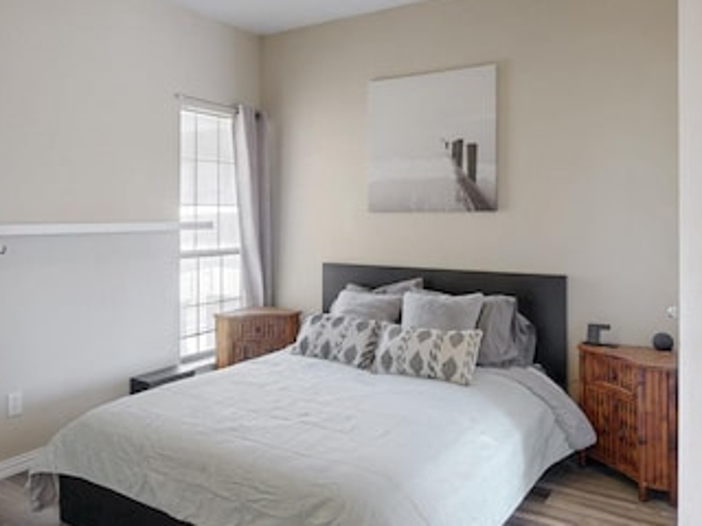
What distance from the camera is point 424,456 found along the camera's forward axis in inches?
92.0

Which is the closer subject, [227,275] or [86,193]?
[86,193]

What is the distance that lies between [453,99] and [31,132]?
254 cm

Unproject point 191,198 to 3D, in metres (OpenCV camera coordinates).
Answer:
(-1.13, -0.46, 4.32)

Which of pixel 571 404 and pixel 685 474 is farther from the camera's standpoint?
pixel 571 404

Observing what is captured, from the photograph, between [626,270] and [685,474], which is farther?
[626,270]

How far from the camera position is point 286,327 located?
175 inches

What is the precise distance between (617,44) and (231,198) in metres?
2.66

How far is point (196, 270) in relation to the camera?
443cm

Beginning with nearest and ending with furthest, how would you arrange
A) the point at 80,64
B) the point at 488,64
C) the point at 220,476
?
the point at 220,476 → the point at 80,64 → the point at 488,64

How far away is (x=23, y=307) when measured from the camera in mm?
3168

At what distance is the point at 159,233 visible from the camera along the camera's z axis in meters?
4.00

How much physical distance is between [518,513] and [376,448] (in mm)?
1114

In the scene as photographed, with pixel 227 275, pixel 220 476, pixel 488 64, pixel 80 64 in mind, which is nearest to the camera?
pixel 220 476

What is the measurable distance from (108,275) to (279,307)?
1521mm

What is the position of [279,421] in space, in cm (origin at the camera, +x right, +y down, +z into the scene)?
(-30, 63, 258)

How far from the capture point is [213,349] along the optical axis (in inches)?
180

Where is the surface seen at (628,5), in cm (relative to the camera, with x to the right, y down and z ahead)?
(147, -141, 362)

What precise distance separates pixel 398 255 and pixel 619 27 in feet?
6.02

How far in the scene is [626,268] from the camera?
147 inches

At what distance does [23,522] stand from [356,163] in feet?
9.73

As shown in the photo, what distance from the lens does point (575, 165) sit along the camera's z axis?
3.82 meters

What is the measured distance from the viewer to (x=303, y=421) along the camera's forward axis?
2595 millimetres
